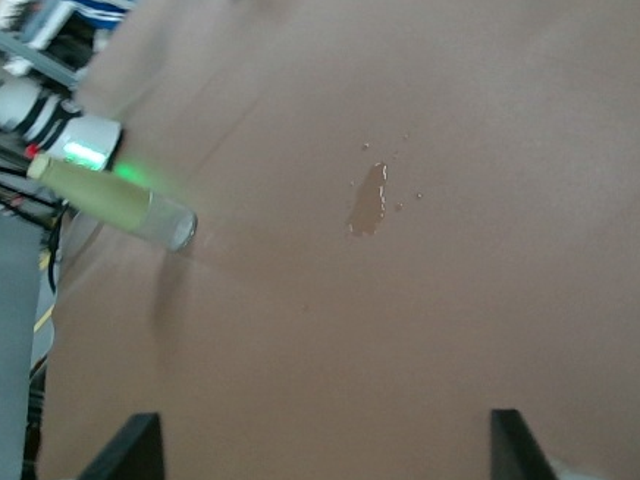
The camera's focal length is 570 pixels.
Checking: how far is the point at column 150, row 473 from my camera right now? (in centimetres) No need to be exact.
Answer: About 15 cm.
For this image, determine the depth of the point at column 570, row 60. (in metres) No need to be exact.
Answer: About 0.52 m.
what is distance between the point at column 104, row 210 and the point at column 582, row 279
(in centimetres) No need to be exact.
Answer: About 64 cm.
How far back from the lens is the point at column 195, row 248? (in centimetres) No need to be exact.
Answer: About 89 cm.
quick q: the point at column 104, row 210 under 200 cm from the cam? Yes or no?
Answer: Yes.
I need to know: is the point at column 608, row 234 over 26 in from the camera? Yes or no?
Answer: No.
